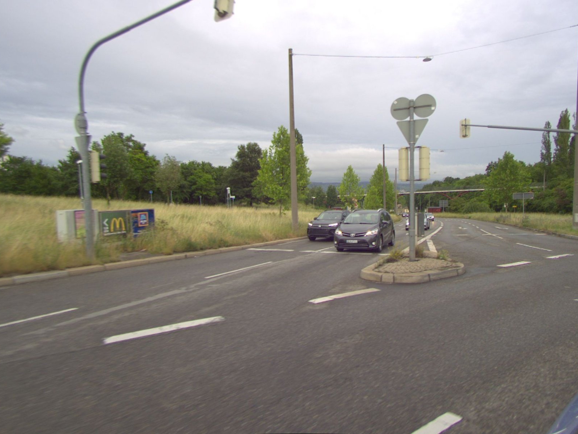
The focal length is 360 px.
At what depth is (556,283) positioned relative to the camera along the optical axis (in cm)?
716

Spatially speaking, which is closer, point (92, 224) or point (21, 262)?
point (21, 262)

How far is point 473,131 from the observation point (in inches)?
741

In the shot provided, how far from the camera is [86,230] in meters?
10.3

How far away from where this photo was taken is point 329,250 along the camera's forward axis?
45.0ft

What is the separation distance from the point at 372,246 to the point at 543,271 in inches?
214

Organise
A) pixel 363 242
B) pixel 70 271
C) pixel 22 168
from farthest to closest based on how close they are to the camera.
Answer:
pixel 22 168 → pixel 363 242 → pixel 70 271

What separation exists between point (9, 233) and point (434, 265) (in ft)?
37.9

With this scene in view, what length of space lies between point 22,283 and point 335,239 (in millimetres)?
9598

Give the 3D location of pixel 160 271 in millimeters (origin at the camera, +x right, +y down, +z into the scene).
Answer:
(-3268, 1340, 9272)

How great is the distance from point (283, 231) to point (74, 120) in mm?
11669

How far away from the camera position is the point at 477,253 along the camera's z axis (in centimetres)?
1181

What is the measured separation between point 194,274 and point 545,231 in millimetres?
22799

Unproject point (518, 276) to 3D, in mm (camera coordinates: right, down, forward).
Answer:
(5108, 1281, 7798)

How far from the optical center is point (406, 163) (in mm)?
9543

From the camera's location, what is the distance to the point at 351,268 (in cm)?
930

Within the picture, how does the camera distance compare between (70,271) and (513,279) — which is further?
(70,271)

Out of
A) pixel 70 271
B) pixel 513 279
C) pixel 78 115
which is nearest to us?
pixel 513 279

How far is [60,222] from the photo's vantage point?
11.9 m

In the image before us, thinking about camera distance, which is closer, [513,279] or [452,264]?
[513,279]

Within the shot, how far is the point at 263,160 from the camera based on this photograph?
1170 inches

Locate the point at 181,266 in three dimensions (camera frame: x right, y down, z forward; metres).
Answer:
(-2.96, 1.31, 10.04)

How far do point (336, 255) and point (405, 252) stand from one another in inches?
98.3
